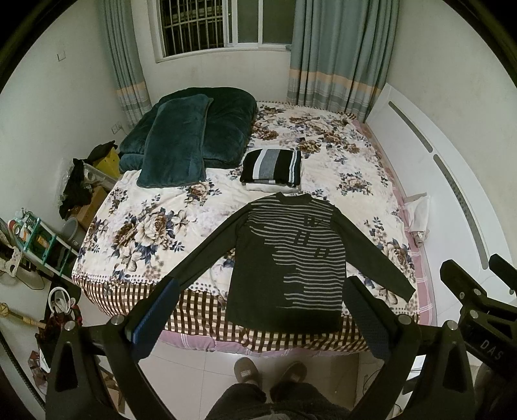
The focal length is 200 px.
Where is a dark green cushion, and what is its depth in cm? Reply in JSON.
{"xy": [232, 110], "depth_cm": 109.6}
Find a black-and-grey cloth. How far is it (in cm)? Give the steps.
Location: (277, 166)
Edges: (243, 164), (300, 168)
Size in the image = √((300 − 243)² + (168 − 164)²) = 57 px
Real size ≈ 27.9 cm
Distance from the camera = focal length × real size ÷ size in the image = 200 × 27.9 ÷ 57 = 97.9 cm
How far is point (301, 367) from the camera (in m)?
0.84
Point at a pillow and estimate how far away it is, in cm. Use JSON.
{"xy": [173, 156], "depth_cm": 94.8}
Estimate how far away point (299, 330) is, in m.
0.58
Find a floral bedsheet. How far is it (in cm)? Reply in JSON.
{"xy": [142, 231], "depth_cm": 79.8}
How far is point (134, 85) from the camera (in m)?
1.36
